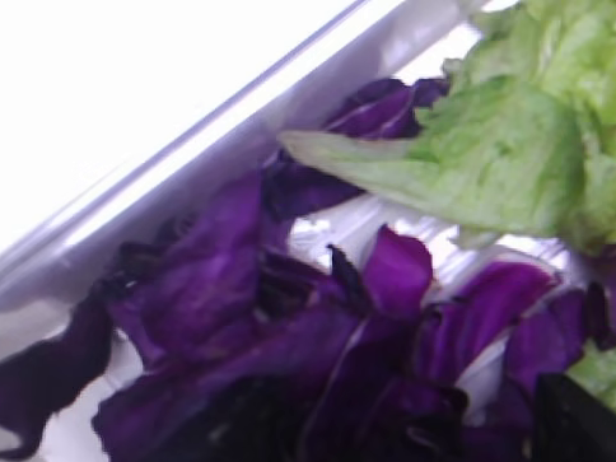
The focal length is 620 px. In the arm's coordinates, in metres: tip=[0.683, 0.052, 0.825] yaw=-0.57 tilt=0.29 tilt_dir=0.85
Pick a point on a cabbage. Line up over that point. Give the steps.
Cabbage: at (360, 382)
Where the gripper would land: (403, 410)
Error right in the picture ≈ -0.008 m
Error up in the picture ≈ 0.005 m
Picture right, in the arm's axes = (cos(yaw), sin(yaw)) = (cos(-0.57), sin(-0.57)) = (0.842, -0.540)
Picture up, in the arm's axes = (-sin(yaw), cos(yaw)) = (0.540, 0.842)
Move = error right · picture right + error up · picture up = -0.008 · (0.842, -0.540) + 0.005 · (0.540, 0.842) = (-0.004, 0.009) m
New position = tip + move = (0.683, 0.052) + (-0.004, 0.009) = (0.679, 0.061) m
Distance to move = √((-0.004)² + 0.009²) = 0.010 m
Lined up already (within 0.02 m)? 0.010 < 0.02, so yes
